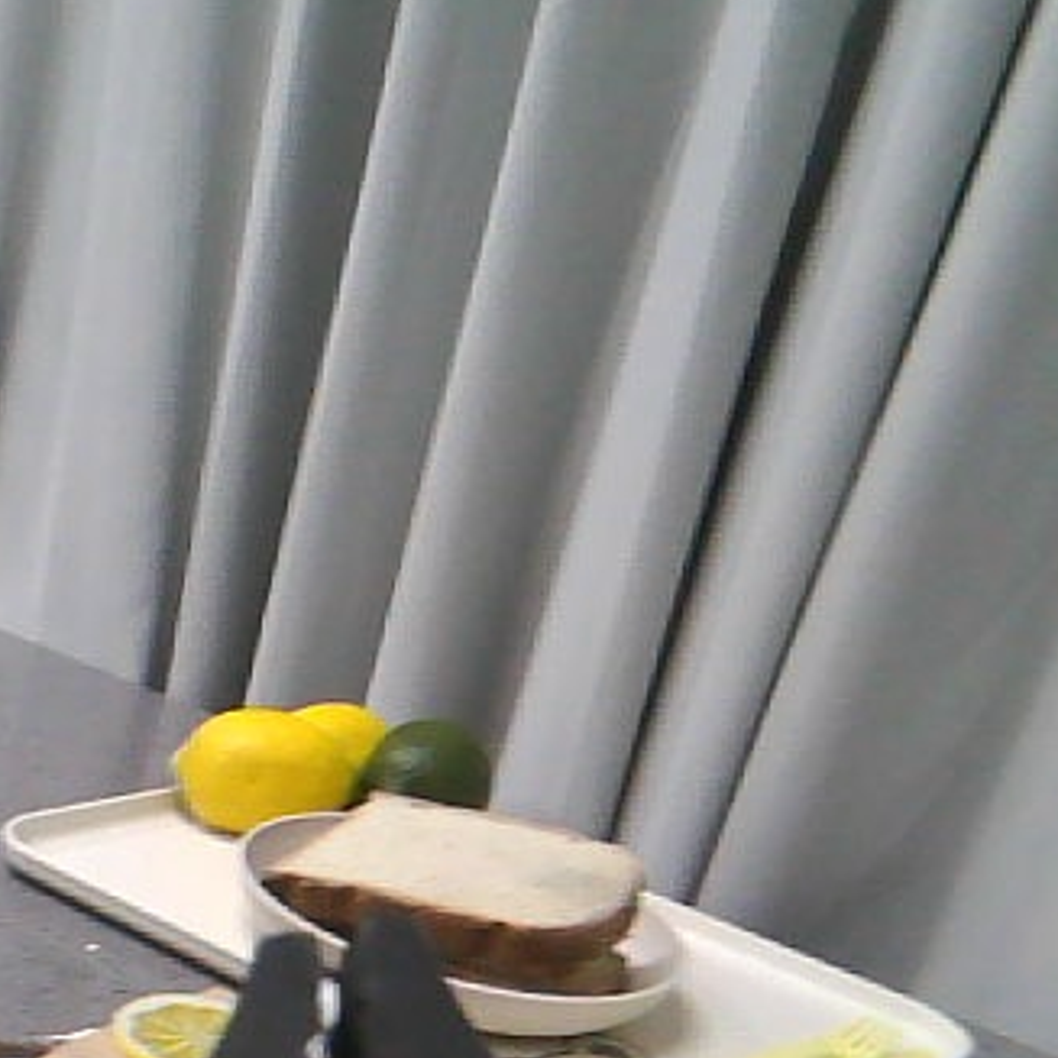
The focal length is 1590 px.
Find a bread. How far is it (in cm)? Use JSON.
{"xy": [522, 904], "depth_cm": 61.7}
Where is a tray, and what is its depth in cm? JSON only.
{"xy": [143, 865], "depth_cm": 71.6}
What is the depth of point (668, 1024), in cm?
66.2
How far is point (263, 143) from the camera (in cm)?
97.8
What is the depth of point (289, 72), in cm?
95.7
